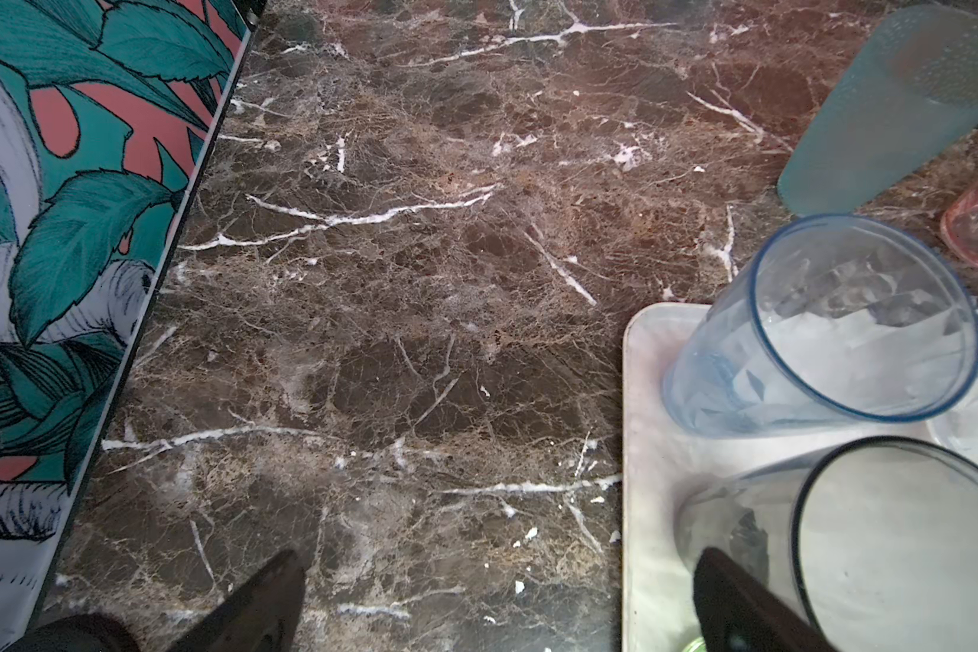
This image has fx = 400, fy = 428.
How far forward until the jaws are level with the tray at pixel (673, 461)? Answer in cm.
14.7 cm more.
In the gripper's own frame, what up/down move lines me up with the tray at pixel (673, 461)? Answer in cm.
The up/down move of the end effector in its own frame that lines it up with the tray at pixel (673, 461) is 10.3 cm down.
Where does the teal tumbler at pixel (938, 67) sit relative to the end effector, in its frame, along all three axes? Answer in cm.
Looks like 25.7 cm right, 11.7 cm up and 20.4 cm forward.
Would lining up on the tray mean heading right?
Yep
